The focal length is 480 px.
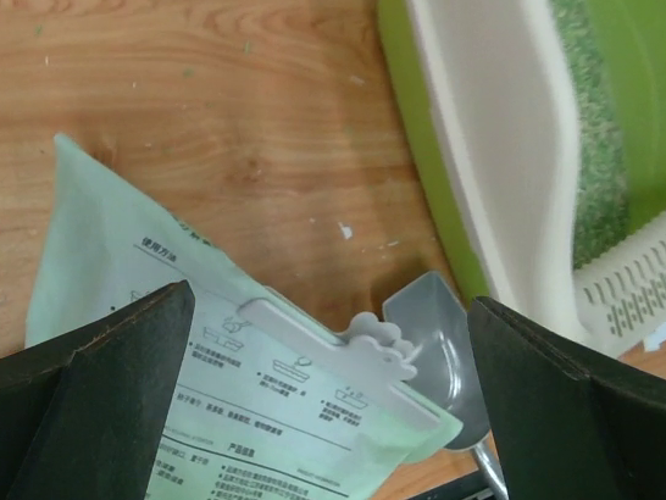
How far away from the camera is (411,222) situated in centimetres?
38.0

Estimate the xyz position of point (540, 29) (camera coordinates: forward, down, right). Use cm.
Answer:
(23.4, -11.0, 10.4)

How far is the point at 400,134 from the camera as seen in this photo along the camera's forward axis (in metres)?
0.370

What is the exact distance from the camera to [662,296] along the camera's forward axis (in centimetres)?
37.5

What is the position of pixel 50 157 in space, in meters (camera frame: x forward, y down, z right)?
(0.272, -0.054, -0.164)

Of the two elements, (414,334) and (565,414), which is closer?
(565,414)

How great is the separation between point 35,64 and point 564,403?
308mm

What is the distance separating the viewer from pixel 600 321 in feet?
1.135

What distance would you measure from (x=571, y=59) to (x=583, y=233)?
16.2 centimetres

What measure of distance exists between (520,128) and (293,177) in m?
0.152

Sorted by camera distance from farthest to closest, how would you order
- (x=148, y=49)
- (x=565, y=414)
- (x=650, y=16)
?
(x=650, y=16)
(x=148, y=49)
(x=565, y=414)

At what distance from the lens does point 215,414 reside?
0.817 ft

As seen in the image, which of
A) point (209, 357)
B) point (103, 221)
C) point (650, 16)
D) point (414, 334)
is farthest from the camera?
point (650, 16)

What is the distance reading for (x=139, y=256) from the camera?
22.5 centimetres

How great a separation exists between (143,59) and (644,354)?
0.561 meters

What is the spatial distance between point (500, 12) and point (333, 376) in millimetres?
219

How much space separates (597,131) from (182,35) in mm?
380

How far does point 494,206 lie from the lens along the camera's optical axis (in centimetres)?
29.7

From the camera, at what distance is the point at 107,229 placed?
217 mm

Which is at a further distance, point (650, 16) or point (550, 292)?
point (650, 16)

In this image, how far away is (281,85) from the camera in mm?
328

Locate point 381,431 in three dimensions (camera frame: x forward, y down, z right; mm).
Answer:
(306, 115, 31)

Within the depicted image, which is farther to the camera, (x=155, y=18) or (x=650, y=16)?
(x=650, y=16)
